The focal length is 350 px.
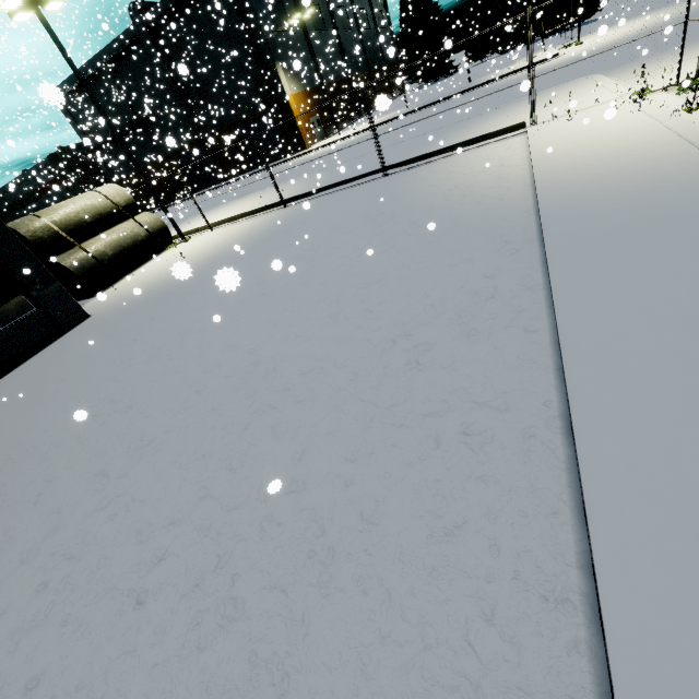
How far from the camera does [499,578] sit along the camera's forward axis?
2406mm

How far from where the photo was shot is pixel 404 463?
3398 mm

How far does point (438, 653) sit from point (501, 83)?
108 ft

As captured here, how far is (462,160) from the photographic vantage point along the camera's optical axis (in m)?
11.7

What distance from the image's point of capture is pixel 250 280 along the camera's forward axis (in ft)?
31.4

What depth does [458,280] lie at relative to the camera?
18.8 ft

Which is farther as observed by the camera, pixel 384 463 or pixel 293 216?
pixel 293 216

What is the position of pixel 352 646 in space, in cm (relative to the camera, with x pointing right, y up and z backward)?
(2, -204, -240)

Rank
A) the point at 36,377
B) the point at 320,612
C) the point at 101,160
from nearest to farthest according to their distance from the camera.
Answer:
the point at 320,612, the point at 36,377, the point at 101,160

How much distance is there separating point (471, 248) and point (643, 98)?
7.37 m

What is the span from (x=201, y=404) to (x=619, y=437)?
5.22m

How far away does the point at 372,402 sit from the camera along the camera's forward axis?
165 inches

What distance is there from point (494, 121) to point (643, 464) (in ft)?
51.7

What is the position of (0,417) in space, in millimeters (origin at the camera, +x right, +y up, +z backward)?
(-8073, -1579, -8086)

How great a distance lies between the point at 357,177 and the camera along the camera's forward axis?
607 inches

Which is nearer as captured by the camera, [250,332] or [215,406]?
[215,406]

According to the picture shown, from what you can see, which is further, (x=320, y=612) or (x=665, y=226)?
(x=665, y=226)

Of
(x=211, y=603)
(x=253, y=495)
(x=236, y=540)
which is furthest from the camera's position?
(x=253, y=495)

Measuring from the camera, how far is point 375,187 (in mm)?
13078

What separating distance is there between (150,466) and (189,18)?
4623cm

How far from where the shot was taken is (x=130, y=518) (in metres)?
4.09

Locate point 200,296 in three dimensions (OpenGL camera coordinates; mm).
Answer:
(-4276, 1519, -10023)

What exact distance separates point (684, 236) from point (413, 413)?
4.08 metres
